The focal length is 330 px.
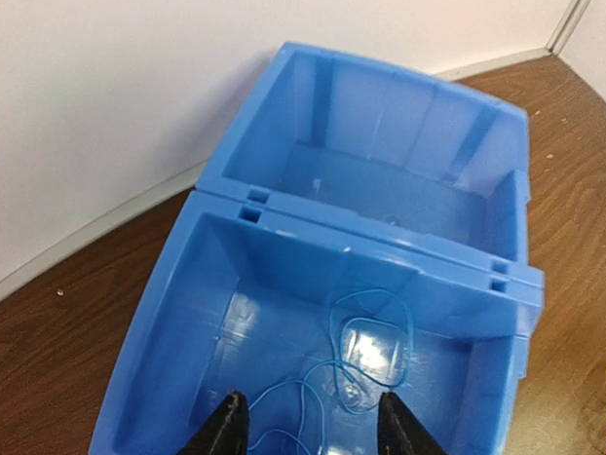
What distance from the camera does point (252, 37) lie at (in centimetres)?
24.4

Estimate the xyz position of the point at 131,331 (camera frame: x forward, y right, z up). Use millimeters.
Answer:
(138, -83, -49)

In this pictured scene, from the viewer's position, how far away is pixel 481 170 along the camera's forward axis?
0.274m

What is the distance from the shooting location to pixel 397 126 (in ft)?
0.878

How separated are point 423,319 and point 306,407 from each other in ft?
0.353

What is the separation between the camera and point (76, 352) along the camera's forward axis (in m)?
0.232

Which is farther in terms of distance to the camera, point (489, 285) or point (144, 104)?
point (144, 104)

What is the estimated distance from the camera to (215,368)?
229 mm

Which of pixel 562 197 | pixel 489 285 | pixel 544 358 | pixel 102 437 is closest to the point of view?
pixel 102 437

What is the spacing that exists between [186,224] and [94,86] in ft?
0.487

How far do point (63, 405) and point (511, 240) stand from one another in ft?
1.356

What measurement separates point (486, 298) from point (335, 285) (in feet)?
0.305

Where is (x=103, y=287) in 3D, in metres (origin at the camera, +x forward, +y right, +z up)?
(0.260, -0.183, -0.054)

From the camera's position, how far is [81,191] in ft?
0.873

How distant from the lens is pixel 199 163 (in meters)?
0.332

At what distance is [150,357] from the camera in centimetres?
14.2

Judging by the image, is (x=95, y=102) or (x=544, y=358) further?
(x=544, y=358)

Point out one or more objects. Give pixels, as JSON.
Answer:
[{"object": "blue cable", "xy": [378, 344]}]
